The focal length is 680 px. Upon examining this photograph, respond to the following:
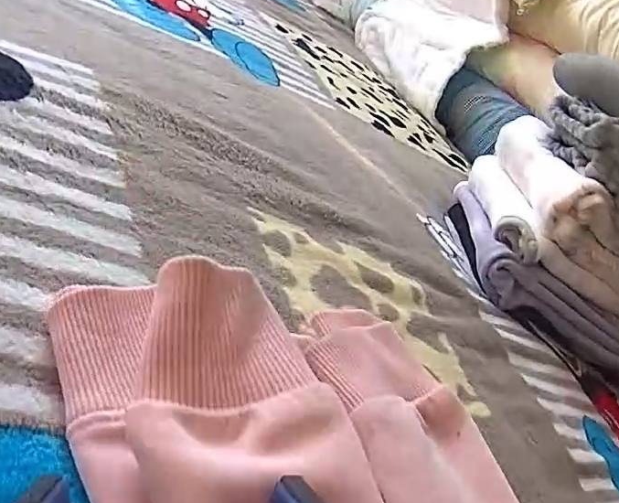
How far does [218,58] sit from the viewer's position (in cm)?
59.1

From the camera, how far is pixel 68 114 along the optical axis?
33.3 cm

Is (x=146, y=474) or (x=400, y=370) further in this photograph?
(x=400, y=370)

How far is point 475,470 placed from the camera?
28.9 centimetres

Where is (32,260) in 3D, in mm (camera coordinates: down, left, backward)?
(2, 101, -236)

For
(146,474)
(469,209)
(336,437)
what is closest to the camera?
(146,474)

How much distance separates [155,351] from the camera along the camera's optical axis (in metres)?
0.198

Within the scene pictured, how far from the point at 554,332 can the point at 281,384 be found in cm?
49.9

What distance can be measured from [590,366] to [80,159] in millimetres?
528

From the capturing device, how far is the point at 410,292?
448 millimetres

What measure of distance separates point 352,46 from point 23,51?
0.848 metres

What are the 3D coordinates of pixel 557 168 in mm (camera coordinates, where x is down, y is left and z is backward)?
(-75, -219, -568)

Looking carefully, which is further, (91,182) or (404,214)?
(404,214)

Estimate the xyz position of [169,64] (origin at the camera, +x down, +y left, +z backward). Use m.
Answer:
(-0.142, 0.100, -0.493)

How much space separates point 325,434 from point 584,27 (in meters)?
0.906

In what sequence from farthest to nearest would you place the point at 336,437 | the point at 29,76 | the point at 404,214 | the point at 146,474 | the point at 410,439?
the point at 404,214, the point at 29,76, the point at 410,439, the point at 336,437, the point at 146,474

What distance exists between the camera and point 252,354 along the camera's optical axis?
0.200 metres

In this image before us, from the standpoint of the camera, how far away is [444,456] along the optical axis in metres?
0.283

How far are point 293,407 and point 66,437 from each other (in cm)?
6.8

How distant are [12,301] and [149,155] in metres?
0.158

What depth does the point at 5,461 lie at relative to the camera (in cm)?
16.5

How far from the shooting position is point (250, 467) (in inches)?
6.62

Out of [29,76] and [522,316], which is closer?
[29,76]
